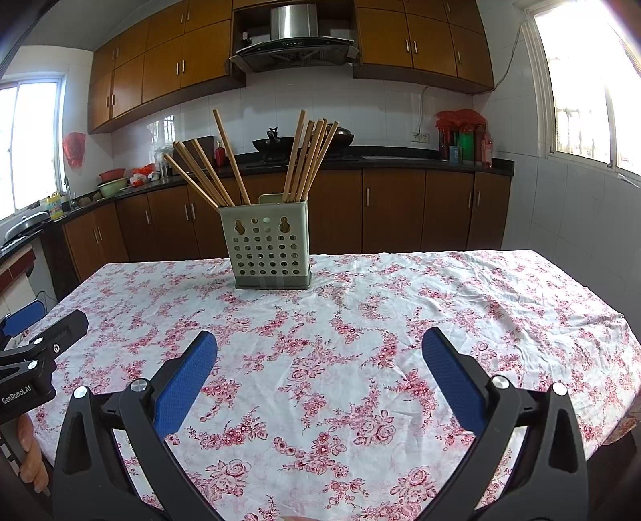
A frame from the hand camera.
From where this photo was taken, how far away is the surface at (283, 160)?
Approximately 149.6 cm.
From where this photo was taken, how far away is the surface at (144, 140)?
Approximately 174.9 cm.
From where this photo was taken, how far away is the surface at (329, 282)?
Approximately 41.4 cm.
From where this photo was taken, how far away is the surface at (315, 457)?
Approximately 15.4 cm.
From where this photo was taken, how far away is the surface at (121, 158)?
Approximately 179.8 cm.
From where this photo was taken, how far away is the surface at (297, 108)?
Approximately 170.8 cm.
